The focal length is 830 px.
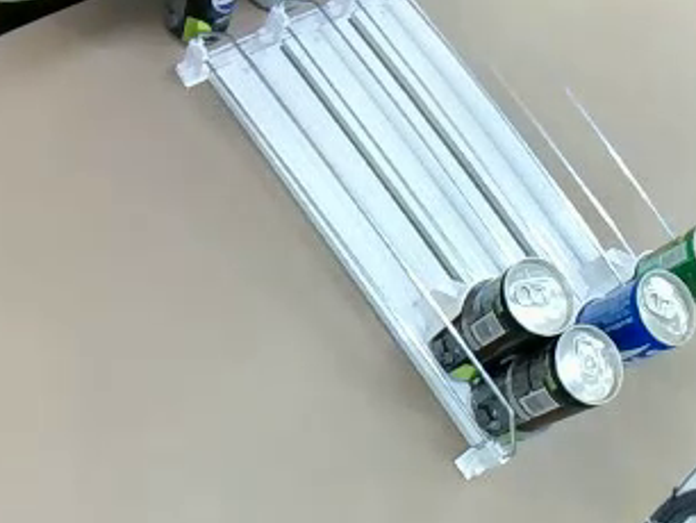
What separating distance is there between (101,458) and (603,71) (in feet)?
1.964

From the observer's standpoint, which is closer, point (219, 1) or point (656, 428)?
point (219, 1)

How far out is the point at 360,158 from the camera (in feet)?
2.102

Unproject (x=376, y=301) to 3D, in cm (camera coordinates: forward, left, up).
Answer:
(59.6, -2.1, -2.8)

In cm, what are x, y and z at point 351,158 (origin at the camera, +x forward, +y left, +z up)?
(63.7, -0.3, 8.1)

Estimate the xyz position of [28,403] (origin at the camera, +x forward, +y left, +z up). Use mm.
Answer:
(494, 204, -87)

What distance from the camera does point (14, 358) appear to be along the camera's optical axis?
502mm

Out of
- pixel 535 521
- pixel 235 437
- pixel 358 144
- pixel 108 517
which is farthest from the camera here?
pixel 358 144

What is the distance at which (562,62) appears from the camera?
30.48 inches

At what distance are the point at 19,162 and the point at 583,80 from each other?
522 millimetres

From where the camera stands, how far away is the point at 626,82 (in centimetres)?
79.9

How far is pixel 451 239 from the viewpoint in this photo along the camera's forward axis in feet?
2.099

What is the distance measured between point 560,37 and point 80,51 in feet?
1.505

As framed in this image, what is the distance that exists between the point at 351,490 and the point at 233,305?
151mm

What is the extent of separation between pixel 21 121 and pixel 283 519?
13.32 inches

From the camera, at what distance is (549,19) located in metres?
0.793

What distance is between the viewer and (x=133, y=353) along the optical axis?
1.737 ft

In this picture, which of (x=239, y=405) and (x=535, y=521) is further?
(x=535, y=521)

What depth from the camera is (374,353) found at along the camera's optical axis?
589 mm

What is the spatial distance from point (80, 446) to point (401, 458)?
0.726 ft

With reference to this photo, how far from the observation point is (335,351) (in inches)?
22.82

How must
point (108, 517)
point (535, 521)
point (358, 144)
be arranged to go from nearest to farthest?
point (108, 517) < point (535, 521) < point (358, 144)
